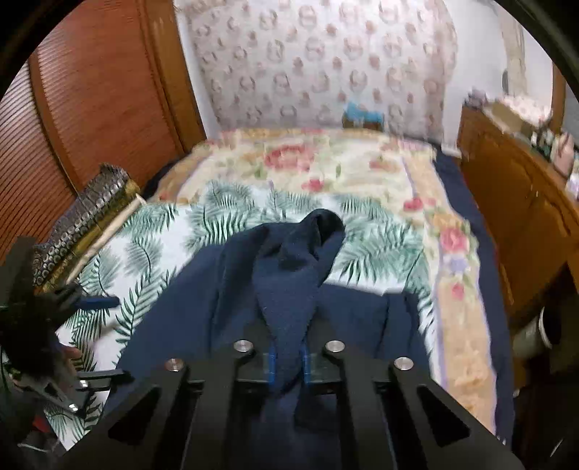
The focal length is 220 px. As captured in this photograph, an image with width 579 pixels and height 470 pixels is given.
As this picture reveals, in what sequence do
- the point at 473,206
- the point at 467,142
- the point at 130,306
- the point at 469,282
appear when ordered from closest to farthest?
the point at 130,306
the point at 469,282
the point at 473,206
the point at 467,142

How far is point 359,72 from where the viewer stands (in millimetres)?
1333

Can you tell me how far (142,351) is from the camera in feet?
0.46

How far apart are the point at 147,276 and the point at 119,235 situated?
5.70 inches

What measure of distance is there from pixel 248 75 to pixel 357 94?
962 mm

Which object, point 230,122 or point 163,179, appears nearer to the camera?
point 163,179

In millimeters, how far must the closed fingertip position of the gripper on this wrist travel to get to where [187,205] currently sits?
291

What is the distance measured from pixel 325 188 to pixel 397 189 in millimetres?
269

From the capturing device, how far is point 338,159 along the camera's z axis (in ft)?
3.06

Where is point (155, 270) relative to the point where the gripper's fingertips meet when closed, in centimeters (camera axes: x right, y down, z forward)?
(-17.2, -0.6, 12.7)

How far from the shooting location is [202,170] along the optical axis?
3.085 feet

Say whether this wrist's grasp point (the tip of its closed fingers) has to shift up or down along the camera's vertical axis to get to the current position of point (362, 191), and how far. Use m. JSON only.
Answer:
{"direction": "up", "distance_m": 0.234}

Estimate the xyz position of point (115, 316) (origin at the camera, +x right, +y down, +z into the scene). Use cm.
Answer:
(-21.3, 8.5, 21.0)

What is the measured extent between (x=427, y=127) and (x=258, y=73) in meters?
1.52

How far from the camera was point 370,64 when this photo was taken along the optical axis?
1253mm

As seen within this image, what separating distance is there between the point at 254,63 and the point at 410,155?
5.030 feet

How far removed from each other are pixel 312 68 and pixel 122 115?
1458mm

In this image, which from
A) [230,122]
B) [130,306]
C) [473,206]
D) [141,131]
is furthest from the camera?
[230,122]

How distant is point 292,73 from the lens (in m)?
1.48

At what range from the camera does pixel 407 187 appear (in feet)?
2.46

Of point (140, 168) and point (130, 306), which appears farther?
point (140, 168)

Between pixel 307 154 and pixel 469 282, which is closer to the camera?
pixel 469 282

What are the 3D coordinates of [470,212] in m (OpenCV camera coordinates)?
(0.689, -0.134, 0.642)

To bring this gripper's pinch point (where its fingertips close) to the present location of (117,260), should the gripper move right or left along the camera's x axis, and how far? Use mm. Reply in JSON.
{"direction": "left", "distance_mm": 262}

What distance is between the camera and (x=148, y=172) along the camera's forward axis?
38.92 inches

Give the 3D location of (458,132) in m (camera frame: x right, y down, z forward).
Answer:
(1.494, -1.009, 1.371)

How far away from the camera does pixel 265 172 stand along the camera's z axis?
893 mm
